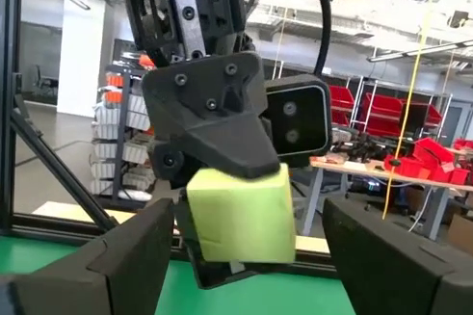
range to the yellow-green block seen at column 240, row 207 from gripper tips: 13 mm
